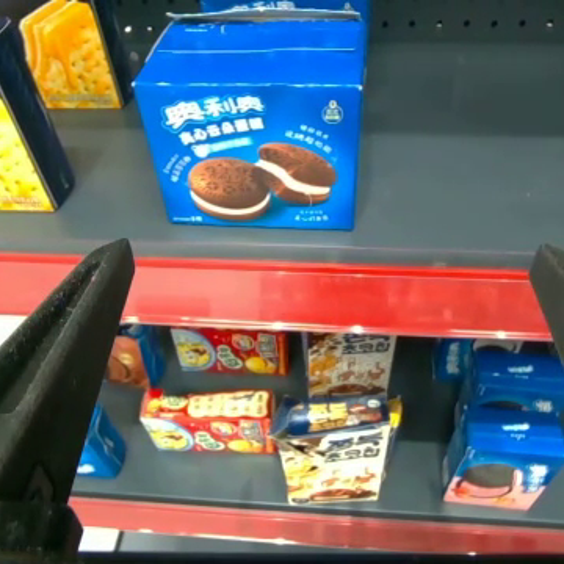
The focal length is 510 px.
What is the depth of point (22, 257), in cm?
26.1
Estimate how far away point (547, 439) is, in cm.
49.4
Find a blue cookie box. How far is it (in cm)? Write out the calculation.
Pixel: (251, 79)
Endpoints: (144, 125), (359, 125)
Apparent size = 359 - 144 = 215 px
Actual size ≈ 9.7 cm
Distance from the camera = focal length · actual size / apparent size = 510 · 9.7 / 215 = 23.0 cm
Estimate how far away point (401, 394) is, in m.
0.66
